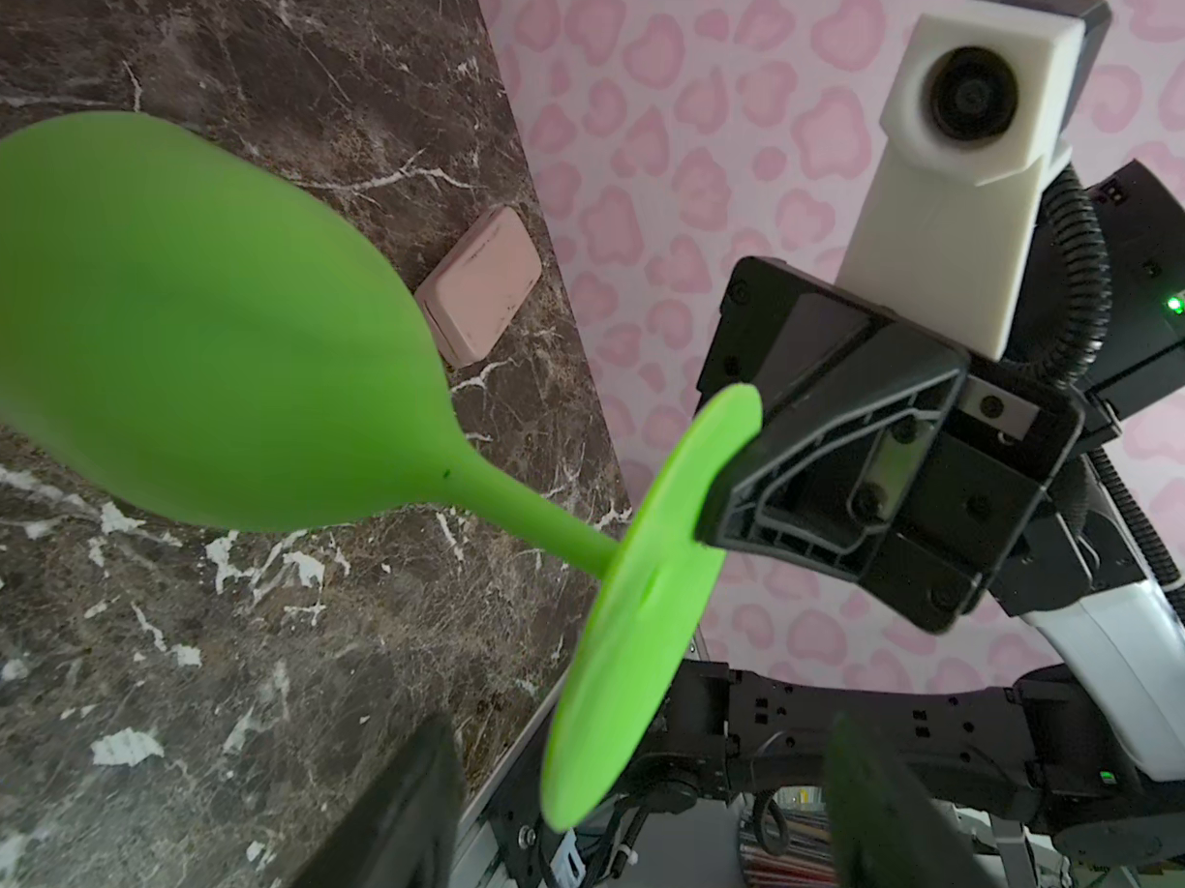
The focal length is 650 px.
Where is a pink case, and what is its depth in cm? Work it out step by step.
Pixel: (472, 295)
Edges: (447, 256), (513, 314)
Apparent span = sqrt((513 - 447)^2 + (314 - 256)^2) = 88 px
Actual span ≈ 7.3 cm
Distance from the camera = focal length * actual span / apparent span = 650 * 7.3 / 88 = 53.9 cm
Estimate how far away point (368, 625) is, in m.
0.390
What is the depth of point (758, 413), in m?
0.133
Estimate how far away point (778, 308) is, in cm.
19.6
